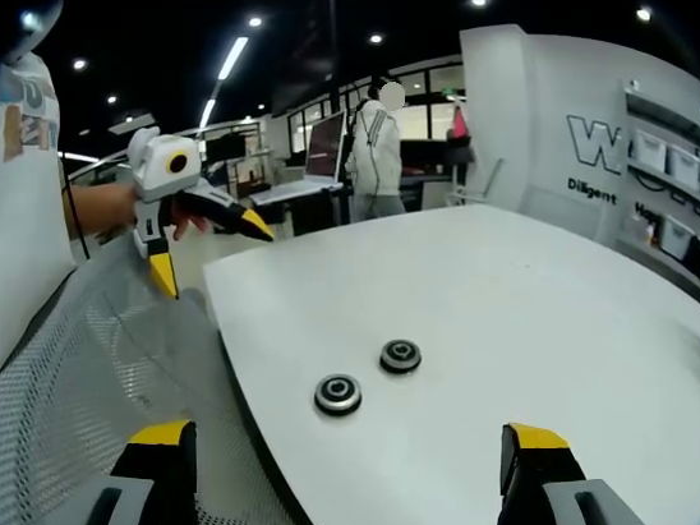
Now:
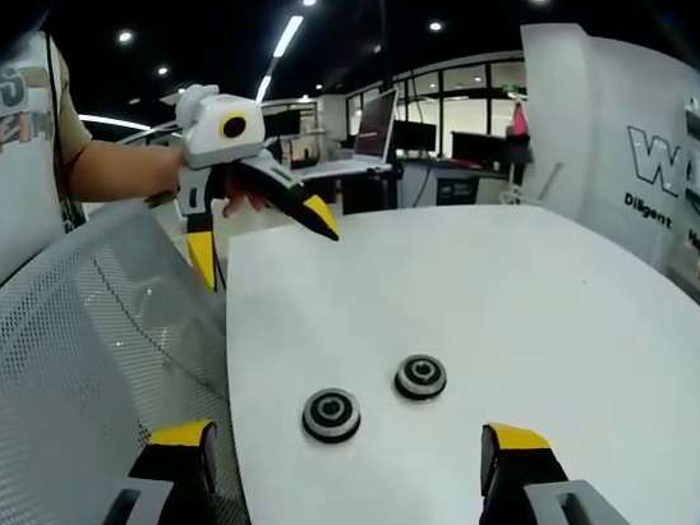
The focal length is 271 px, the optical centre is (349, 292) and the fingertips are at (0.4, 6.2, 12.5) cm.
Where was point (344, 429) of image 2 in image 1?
[350, 403]
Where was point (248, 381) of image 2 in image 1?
[257, 378]
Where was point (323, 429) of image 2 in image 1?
[334, 405]
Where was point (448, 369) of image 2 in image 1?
[422, 348]
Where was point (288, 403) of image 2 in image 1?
[298, 387]
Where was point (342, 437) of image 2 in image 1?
[350, 410]
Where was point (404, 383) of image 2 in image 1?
[388, 362]
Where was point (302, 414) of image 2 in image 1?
[314, 395]
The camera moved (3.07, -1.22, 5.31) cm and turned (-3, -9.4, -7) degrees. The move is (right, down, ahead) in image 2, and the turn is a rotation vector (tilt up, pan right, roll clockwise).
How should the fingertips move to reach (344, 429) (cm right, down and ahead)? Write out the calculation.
Match in image 1: (350, 403)
Lens distortion: too large to triangulate
Depth ≈ 17.3 cm
Right of the camera ≈ -0.3 cm
Down from the camera ≈ 9.6 cm
From the fingertips = (right, down, depth) - fingertips = (-0.3, 9.6, 17.3) - (0.4, 6.2, 12.5) = (-0.7, 3.4, 4.8) cm
Between the fingers? no
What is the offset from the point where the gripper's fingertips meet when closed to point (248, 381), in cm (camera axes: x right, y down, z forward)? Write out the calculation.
Match in image 1: (257, 378)
Lens distortion: small
Without the rotation = (257, 378) rotated by (3, 9.4, 7) degrees = (297, 351)
Disparity in x = 297 - 248 = 49 px
Pixels from centre = 297 - 349 = -52 px
Depth = (focal length × move right - pixels from centre × move ahead) / disparity = (271 × 3.07 - (-52) × 5.31) / 49 = (831.97 - (-276.12)) / 49 = 1108.09 / 49 = 22.6 cm
Right of the camera ≈ -9.3 cm
Down from the camera ≈ 8.2 cm
From the fingertips = (right, down, depth) - fingertips = (-9.3, 8.2, 22.6) - (0.4, 6.2, 12.5) = (-9.7, 2.0, 10.1) cm
Between the fingers? no
